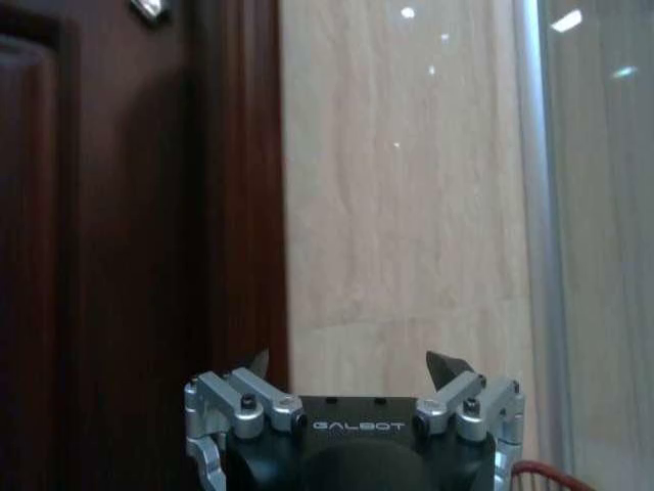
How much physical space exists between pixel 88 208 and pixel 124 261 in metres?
0.05

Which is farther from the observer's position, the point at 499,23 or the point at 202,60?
the point at 499,23

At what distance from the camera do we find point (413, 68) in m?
0.48

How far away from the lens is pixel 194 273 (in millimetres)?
366

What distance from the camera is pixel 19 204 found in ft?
1.09

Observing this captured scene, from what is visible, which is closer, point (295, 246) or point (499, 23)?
point (295, 246)

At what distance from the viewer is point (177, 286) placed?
0.39 metres

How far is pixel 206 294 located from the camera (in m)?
0.34

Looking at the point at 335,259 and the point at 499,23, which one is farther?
the point at 499,23

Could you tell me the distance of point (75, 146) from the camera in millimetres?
353

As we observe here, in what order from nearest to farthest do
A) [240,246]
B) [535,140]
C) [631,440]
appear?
[240,246] < [631,440] < [535,140]

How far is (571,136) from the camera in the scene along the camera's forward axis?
1.872ft

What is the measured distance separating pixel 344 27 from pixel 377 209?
0.18 m

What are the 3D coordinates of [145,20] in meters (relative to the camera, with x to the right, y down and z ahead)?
(-0.216, -0.201, 0.389)

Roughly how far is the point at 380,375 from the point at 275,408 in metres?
0.31

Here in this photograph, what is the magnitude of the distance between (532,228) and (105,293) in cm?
65.3

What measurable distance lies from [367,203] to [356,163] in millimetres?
40

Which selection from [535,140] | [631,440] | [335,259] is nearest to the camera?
[335,259]

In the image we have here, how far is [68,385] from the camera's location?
340 mm

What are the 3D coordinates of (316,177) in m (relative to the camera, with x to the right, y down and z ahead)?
(-0.016, -0.063, 0.388)

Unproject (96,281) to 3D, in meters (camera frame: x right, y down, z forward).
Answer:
(-0.250, 0.025, 0.355)

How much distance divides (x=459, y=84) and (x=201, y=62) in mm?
388

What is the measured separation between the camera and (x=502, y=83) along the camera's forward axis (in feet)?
1.95
